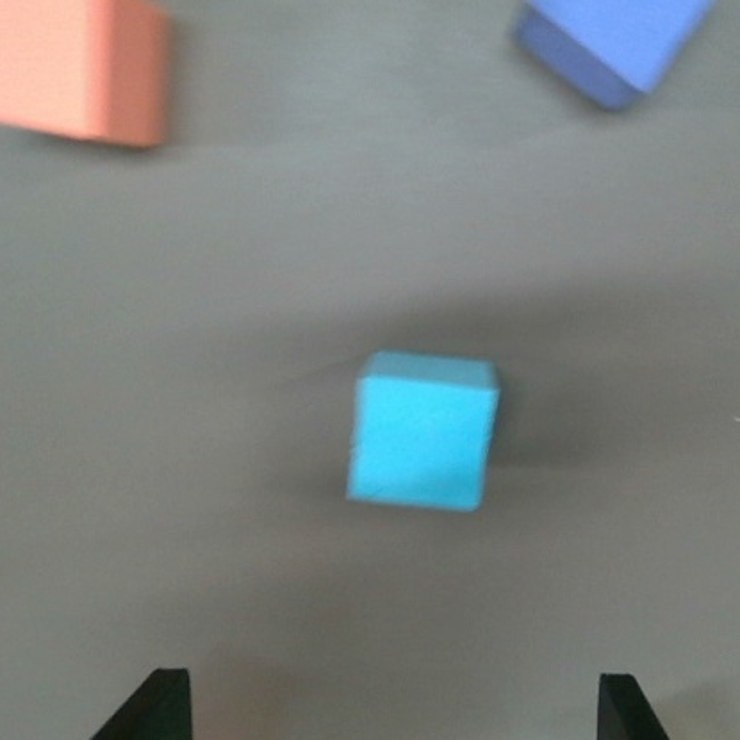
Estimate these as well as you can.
I need to move sideways to line up with the sky-blue block at <425, 409>, and the move is 3 mm right.
In the wrist view, the vertical jog that puts the tool tip in line with the sky-blue block at <425, 409> is 57 mm up.
The sky-blue block at <425, 409> appears at a camera distance of 315 mm.
